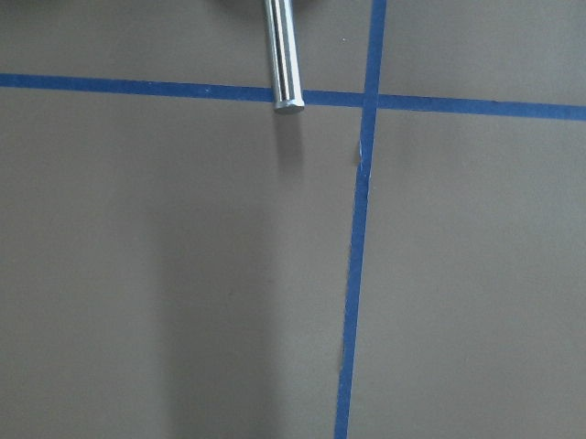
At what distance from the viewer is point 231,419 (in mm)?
336

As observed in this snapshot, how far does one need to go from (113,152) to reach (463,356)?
307mm

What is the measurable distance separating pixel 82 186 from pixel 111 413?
0.18 metres

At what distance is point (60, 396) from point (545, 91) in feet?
1.44

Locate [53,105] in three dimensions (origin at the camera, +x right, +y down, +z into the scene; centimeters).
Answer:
(-18.1, -8.5, 31.9)

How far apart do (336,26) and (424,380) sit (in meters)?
0.27

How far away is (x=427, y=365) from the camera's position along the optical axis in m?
0.32

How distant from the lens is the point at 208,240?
322mm

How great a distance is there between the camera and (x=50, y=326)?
33.8 centimetres

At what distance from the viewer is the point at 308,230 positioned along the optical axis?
0.32 meters

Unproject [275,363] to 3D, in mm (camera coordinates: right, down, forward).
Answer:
(-15, 113, 329)

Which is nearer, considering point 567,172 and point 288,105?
point 288,105

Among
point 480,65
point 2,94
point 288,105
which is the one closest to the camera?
point 288,105

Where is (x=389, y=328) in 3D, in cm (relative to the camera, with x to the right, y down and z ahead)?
(7.2, 8.4, 32.1)

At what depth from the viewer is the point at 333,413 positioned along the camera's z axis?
0.33m

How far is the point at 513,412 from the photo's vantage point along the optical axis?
322 millimetres

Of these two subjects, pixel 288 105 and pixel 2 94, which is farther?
pixel 2 94

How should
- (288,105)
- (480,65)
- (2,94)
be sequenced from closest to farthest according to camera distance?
1. (288,105)
2. (480,65)
3. (2,94)

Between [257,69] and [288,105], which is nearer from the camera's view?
[288,105]

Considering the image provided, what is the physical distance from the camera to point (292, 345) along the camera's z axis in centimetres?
32.7

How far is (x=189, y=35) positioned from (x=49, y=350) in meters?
0.27

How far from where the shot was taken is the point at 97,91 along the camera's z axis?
1.034 feet

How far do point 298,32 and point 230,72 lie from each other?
0.186 ft
